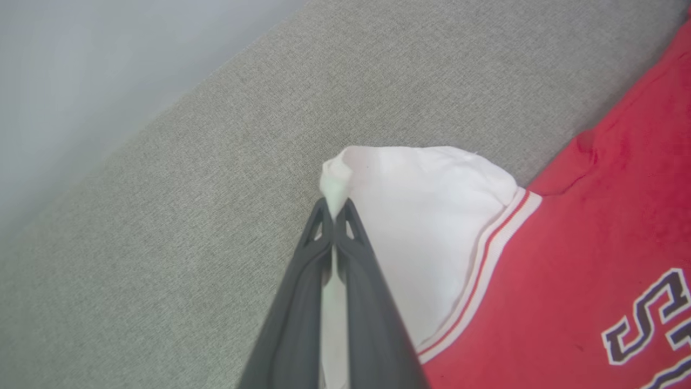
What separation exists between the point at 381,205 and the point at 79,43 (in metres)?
0.365

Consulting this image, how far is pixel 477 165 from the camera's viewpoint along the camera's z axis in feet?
0.578

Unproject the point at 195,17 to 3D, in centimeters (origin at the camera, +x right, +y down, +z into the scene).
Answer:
(-19.1, -21.6, 32.4)

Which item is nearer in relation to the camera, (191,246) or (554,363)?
(554,363)

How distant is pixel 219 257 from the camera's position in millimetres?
184

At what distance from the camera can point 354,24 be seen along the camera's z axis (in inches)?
8.90

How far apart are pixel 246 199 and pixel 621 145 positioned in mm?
268

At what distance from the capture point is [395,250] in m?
0.174

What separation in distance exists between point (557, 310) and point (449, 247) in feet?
0.246

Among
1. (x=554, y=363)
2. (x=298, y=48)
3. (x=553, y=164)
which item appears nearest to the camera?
(x=554, y=363)

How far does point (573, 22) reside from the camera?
20.1 cm

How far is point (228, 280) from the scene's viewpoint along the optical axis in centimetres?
17.9

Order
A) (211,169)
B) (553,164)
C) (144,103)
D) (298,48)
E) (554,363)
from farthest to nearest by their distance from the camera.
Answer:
(144,103)
(298,48)
(211,169)
(553,164)
(554,363)

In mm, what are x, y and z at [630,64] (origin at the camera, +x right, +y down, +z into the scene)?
(220, -95, 189)

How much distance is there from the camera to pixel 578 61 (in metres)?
0.192

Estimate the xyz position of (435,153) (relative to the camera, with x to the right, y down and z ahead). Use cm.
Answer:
(6.3, -2.4, 18.3)

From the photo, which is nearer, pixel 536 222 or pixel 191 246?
pixel 536 222

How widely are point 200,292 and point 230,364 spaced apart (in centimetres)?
5.1

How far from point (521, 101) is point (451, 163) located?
0.074 metres

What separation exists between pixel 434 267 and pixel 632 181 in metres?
0.148

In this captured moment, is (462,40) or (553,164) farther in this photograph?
(462,40)

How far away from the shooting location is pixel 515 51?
19.9 cm

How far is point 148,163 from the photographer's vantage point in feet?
0.711
